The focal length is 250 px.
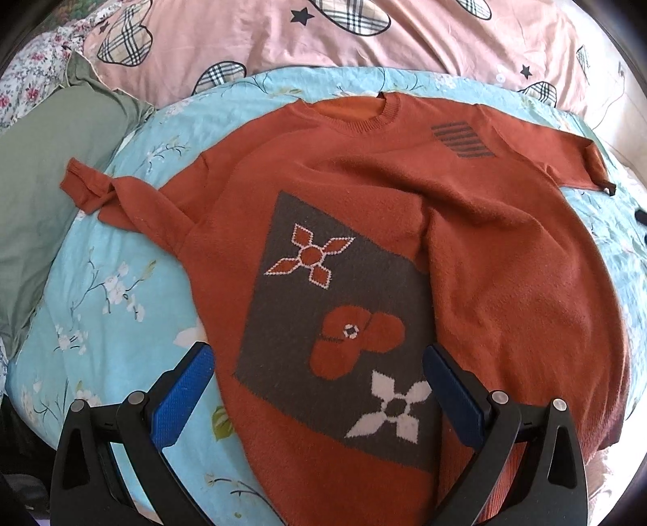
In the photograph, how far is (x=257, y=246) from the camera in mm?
216

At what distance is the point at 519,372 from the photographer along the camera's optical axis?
140 millimetres

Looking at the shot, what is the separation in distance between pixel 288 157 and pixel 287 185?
0.07 meters

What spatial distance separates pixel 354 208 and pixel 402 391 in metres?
0.17

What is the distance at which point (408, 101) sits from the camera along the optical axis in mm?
340

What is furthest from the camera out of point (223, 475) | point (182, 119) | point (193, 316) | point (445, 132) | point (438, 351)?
point (182, 119)

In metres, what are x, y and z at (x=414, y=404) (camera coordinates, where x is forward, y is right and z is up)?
(0.151, 0.068, -0.094)

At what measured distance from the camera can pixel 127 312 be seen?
208 millimetres

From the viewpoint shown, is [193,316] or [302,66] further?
[302,66]

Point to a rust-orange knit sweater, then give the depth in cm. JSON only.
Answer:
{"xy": [505, 263], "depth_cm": 18.7}

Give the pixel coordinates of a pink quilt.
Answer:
(323, 36)

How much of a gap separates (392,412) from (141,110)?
2.526 feet

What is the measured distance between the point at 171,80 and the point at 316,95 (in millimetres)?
388

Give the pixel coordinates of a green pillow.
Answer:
[44,170]

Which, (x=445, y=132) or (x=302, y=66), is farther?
(x=302, y=66)

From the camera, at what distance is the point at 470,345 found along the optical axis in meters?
0.15

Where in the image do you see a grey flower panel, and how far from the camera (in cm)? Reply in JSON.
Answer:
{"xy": [335, 316], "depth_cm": 18.9}

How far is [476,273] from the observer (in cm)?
18.9

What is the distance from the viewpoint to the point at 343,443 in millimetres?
140

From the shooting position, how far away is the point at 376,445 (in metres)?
0.14

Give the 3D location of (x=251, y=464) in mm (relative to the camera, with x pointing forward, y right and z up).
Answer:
(134, -49, -138)

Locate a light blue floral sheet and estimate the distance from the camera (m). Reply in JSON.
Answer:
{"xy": [113, 283], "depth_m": 0.227}
